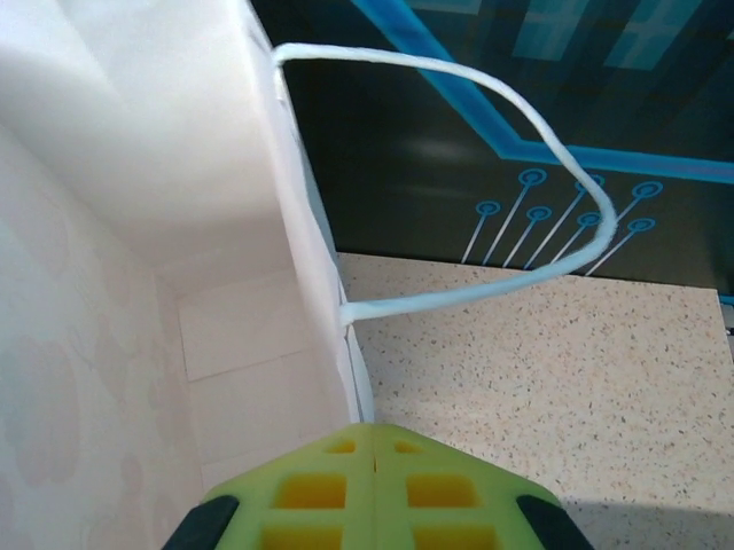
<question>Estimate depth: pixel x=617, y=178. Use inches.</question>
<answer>Roughly 10.9 in.</answer>
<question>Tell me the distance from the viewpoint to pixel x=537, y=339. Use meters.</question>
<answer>About 0.372 m.</answer>
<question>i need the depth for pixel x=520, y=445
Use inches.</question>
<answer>It's 13.3 in away.</answer>
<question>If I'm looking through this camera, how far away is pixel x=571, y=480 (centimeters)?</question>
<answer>Somewhere near 32.9 cm.</answer>
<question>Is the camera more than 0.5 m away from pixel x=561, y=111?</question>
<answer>No</answer>
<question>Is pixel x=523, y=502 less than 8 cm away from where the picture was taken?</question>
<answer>Yes</answer>
